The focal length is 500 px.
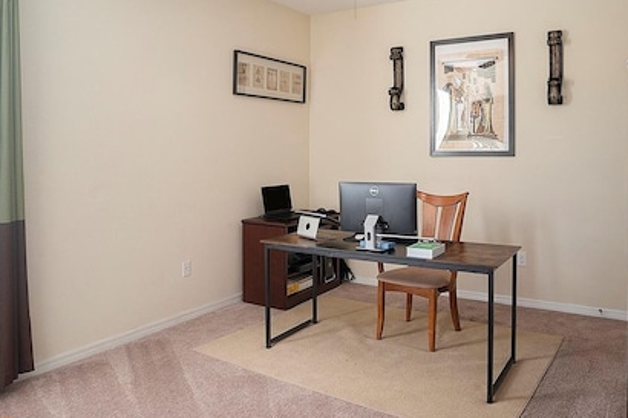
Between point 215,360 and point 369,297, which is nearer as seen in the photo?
point 215,360

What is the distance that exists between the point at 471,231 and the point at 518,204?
465 millimetres

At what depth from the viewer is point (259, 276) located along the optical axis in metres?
4.15

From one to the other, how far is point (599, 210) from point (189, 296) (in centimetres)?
315

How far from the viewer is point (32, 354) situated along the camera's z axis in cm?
300

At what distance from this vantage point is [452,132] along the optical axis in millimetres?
4101

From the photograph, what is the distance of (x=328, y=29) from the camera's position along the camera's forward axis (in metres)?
4.76

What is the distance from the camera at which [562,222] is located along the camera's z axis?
3.66m

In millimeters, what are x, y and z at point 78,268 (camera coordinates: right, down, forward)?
(-1400, 346, 3259)

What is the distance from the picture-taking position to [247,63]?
166 inches

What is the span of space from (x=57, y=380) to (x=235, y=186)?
5.96 feet

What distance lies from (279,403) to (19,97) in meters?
2.07

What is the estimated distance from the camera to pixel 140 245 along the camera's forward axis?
141 inches

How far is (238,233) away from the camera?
4.29m

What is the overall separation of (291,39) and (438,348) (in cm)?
311

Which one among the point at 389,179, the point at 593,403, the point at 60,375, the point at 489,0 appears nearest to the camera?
the point at 593,403

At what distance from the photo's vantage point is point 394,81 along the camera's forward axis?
435 cm

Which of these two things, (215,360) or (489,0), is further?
(489,0)

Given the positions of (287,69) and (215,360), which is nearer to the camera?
(215,360)

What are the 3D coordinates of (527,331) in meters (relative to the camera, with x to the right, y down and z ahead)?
(1.49, 0.85, 3.37)

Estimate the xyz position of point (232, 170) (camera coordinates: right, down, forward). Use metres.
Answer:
(-0.66, -0.33, 4.19)

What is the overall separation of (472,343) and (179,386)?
1753mm

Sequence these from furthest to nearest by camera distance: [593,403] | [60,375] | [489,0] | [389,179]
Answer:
[389,179] > [489,0] > [60,375] > [593,403]
